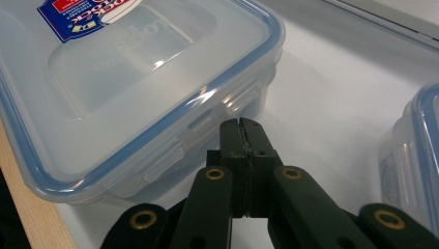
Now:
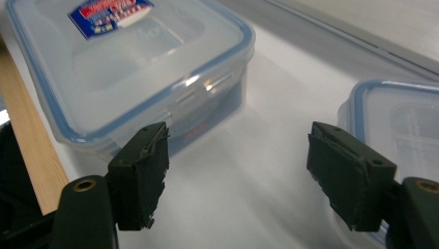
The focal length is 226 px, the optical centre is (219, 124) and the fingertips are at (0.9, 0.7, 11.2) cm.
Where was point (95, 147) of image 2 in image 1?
[84, 199]
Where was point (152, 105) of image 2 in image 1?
[159, 133]
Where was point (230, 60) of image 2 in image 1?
[256, 65]
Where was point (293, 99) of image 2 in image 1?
[322, 100]
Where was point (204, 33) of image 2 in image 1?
[218, 28]
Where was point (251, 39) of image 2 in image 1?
[280, 35]
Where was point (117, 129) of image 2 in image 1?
[112, 171]
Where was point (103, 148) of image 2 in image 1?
[94, 198]
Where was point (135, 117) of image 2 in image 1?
[135, 152]
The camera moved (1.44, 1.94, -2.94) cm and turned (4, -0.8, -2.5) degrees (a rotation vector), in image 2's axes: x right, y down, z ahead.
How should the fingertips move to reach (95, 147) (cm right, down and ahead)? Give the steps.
Match in image 1: (84, 199)
Lens distortion: small
Corrected for the turn = (84, 199) rotated by (-4, 0.8, 2.5) degrees = (81, 210)
Disparity in y = 210 - 147 = 63 px
Pixels from centre = 210 - 124 = 86 px
Depth = (focal length * move down - pixels from centre * move ahead) / disparity = (226 * 1.94 - 86 * (-2.94)) / 63 = (438.44 - (-252.84)) / 63 = 691.28 / 63 = 11.0 cm
Right of the camera = (x - centre x) * depth / focal length = (95 - 219) * 11.0 / 226 = -6.0 cm
Down from the camera = (y - centre y) * depth / focal length = (147 - 124) * 11.0 / 226 = 1.1 cm
Offset = (right, down, depth) - fingertips = (-6.0, 1.1, 11.0) - (0.9, 0.7, 11.2) = (-6.9, 0.4, -0.2) cm
Is that point where the fingertips would close? no
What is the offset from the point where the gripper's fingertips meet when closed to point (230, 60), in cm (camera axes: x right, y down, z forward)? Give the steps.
Match in image 1: (256, 65)
Lens distortion: small
Corrected for the turn = (256, 65) rotated by (-4, 0.8, 2.5) degrees = (261, 83)
Disparity in x = 261 - 230 = 31 px
Pixels from centre = 261 - 219 = 42 px
Depth = (focal length * move right - pixels from centre * move ahead) / disparity = (226 * 1.44 - 42 * (-2.94)) / 31 = (325.44 - (-123.48)) / 31 = 448.92 / 31 = 14.5 cm
Right of the camera = (x - centre x) * depth / focal length = (230 - 219) * 14.5 / 226 = 0.7 cm
Down from the camera = (y - centre y) * depth / focal length = (60 - 124) * 14.5 / 226 = -4.1 cm
Offset = (right, down, depth) - fingertips = (0.7, -4.1, 14.5) - (0.9, 0.7, 11.2) = (-0.2, -4.8, 3.3) cm
Is that point where the fingertips would close? no
